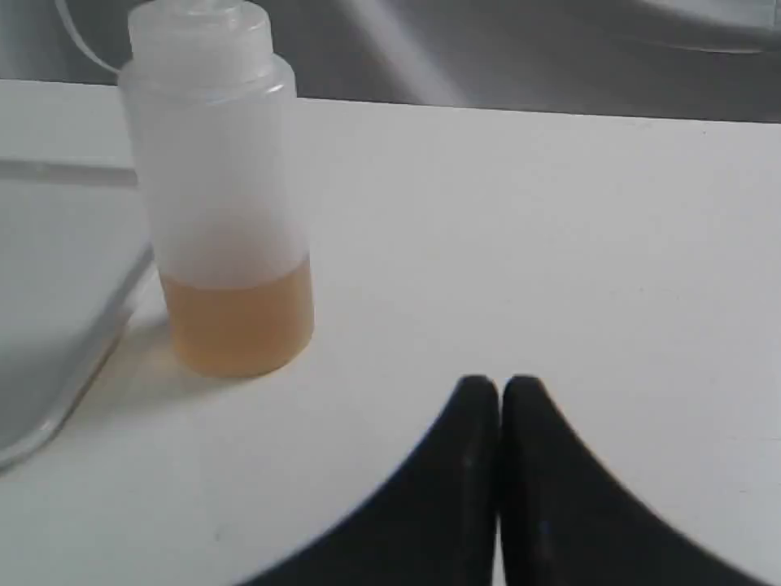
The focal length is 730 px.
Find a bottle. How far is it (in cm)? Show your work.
Location: (215, 203)
Opposite edges: (144, 200), (289, 171)
Size in pixels = sqrt((289 - 144)^2 + (200 - 171)^2) = 148 px
Physical size: about 6.3 cm
Distance = focal length * physical size / size in pixels = 730 * 6.3 / 148 = 31.1 cm
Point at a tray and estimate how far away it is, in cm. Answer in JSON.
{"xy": [37, 285], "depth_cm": 41.0}
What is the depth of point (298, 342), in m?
0.39
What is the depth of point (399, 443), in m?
0.35
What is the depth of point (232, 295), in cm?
34.9
